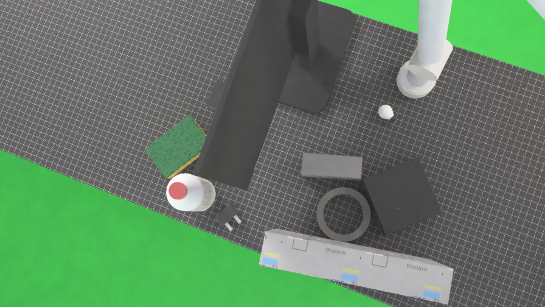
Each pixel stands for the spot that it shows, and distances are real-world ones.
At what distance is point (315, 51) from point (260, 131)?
250 millimetres

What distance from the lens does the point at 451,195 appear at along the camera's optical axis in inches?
40.19

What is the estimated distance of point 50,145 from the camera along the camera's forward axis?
1113 millimetres

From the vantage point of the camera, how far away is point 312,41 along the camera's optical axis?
0.967m

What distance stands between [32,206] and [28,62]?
1016mm

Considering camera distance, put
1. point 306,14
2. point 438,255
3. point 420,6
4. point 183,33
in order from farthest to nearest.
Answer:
1. point 183,33
2. point 438,255
3. point 306,14
4. point 420,6

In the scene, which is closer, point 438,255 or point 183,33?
point 438,255

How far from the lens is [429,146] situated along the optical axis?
1.036m

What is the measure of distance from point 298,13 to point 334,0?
1241mm

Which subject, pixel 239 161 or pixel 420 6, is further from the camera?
pixel 239 161

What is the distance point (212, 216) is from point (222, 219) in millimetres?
36

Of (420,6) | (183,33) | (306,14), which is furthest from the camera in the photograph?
(183,33)

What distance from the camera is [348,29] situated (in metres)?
1.069

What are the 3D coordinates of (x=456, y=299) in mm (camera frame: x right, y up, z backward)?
(340, -269, -998)

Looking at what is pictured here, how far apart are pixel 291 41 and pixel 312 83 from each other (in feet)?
0.548

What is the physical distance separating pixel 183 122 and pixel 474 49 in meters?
1.265

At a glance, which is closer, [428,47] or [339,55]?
[428,47]

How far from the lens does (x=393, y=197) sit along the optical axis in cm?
98.0

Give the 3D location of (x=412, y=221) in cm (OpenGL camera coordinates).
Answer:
(25.2, -12.2, -97.2)

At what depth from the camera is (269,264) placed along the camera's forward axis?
84.5 cm

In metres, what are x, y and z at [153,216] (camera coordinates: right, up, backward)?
(-0.429, -0.227, -1.950)

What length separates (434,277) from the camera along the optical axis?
81.8 cm

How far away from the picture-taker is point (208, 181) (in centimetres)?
104.8
